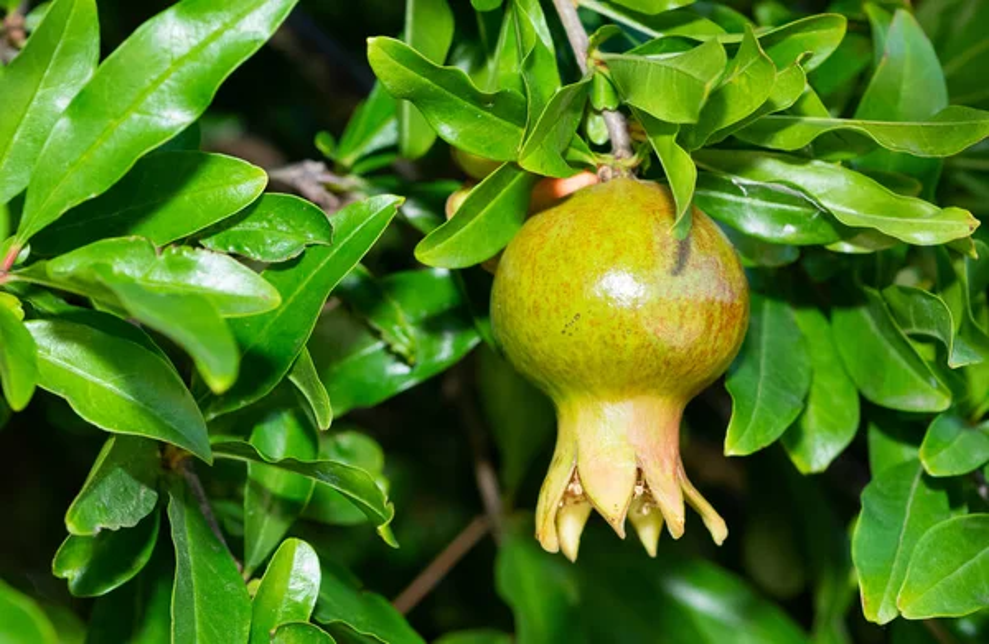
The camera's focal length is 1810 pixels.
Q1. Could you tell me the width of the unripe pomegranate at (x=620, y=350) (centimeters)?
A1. Roughly 4.0 cm.

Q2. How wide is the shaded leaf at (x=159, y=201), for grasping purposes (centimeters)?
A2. About 1.6 cm.

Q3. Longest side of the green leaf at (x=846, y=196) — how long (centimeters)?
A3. Estimated 5.2 cm.

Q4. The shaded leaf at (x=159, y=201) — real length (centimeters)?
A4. Around 4.3 cm long.

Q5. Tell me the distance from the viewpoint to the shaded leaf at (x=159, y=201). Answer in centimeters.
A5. Roughly 32.2 cm.

